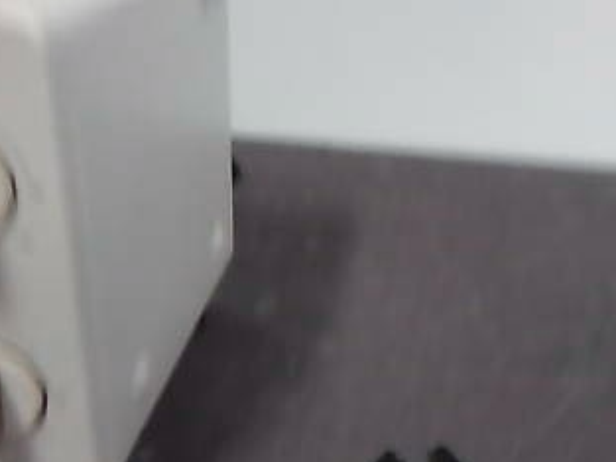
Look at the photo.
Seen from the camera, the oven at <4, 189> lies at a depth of 26.2 centimeters.
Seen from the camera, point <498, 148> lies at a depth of 72.5 centimeters.
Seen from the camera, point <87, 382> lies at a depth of 29.3 centimeters.
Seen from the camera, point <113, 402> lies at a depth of 31.7 centimeters.
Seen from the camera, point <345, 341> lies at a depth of 47.2 centimeters.
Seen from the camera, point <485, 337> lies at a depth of 47.8 centimeters.
